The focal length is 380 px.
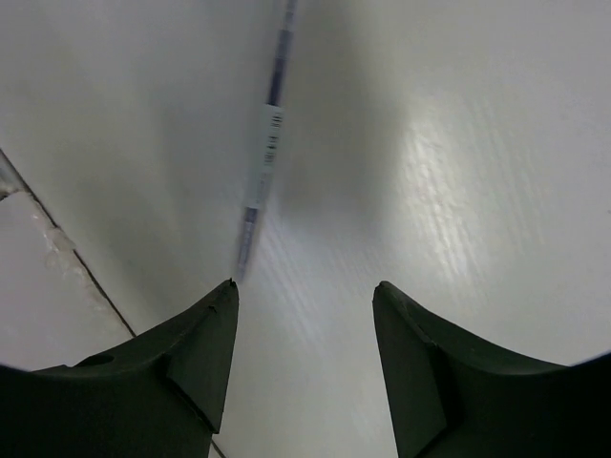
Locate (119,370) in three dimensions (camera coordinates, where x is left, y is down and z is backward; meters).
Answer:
(0.033, 0.024, -0.064)

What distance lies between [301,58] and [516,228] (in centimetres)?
12.8

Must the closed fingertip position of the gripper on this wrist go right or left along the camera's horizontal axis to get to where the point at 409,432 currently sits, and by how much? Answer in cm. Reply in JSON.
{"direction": "right", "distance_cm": 2.8}

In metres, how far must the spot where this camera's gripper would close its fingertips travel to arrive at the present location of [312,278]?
0.052

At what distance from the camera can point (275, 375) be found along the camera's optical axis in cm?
22.9

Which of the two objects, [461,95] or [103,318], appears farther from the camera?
[103,318]

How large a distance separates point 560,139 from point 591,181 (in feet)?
0.084

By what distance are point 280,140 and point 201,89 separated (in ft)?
0.138

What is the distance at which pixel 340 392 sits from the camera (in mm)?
229

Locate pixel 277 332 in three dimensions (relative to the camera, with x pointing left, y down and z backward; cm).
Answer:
(2.0, 5.7, -21.7)

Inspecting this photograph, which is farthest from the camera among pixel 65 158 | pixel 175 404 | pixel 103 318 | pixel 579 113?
pixel 103 318

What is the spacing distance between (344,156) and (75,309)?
180 mm

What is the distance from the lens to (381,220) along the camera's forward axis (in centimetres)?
18.6

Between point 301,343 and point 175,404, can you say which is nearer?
point 175,404

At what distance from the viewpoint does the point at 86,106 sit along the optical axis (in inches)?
6.98

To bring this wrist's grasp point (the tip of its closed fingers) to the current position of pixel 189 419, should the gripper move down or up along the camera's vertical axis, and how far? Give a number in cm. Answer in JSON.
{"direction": "down", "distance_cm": 2.2}

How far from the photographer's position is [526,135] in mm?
165

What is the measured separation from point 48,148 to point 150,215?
0.194 feet

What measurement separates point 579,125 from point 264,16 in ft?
0.470

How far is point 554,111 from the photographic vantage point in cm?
16.0

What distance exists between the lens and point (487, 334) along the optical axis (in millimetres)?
205

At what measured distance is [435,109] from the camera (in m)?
0.164

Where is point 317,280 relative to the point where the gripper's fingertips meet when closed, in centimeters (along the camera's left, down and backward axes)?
(-0.5, 0.3, -5.2)

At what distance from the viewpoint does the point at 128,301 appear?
0.218 meters

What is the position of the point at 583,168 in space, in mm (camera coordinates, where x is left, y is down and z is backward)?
(-122, -30, -168)

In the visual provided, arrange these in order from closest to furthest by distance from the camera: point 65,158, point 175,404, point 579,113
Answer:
point 175,404 → point 579,113 → point 65,158
